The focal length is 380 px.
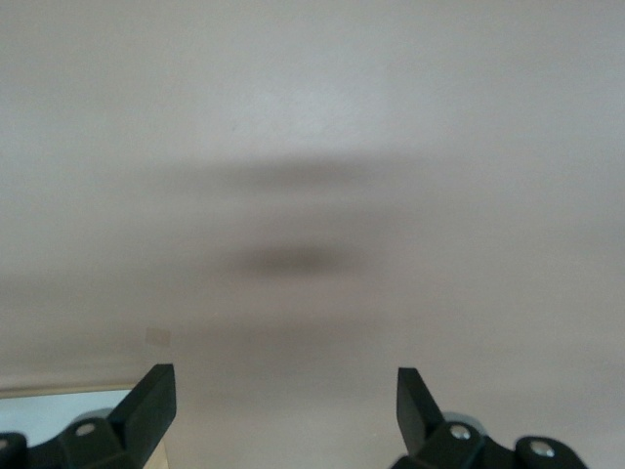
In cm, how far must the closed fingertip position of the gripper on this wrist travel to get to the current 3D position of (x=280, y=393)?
33.8

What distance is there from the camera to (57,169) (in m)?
0.398

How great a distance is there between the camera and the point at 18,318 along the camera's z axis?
0.439 metres

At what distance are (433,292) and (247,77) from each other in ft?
1.024

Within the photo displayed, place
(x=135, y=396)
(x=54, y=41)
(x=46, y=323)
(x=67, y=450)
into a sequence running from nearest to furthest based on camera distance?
(x=67, y=450)
(x=135, y=396)
(x=54, y=41)
(x=46, y=323)

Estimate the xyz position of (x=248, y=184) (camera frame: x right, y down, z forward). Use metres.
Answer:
(-0.071, -0.056, 0.406)

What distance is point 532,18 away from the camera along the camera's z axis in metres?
0.372

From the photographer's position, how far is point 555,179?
412mm

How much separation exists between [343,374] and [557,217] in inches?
12.17

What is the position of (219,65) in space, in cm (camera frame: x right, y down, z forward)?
(-9.6, -17.0, 37.7)

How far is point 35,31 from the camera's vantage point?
366 mm

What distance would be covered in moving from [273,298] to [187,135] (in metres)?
0.202

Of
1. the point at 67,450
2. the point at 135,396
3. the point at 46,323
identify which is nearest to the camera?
the point at 67,450

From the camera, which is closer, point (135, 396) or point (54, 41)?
point (135, 396)

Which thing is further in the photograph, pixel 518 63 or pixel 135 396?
pixel 518 63

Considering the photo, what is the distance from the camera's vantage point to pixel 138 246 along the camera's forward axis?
42.1cm

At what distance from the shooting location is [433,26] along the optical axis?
372 millimetres

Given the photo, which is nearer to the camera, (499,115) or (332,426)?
(499,115)

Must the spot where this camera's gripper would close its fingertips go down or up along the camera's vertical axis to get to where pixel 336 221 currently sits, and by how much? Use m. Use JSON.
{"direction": "up", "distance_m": 0.076}

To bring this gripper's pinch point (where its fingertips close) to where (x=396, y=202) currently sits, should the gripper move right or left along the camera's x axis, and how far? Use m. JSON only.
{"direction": "right", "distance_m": 0.101}

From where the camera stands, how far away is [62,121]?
0.387 metres

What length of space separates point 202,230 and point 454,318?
31.1 cm

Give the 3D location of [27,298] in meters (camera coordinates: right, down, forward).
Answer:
(-0.332, 0.072, 0.433)

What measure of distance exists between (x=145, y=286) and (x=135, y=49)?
252 mm

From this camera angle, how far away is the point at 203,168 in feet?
1.316

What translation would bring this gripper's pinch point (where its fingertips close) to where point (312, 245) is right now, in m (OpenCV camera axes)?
(0.009, -0.049, 0.261)

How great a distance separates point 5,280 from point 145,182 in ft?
0.670
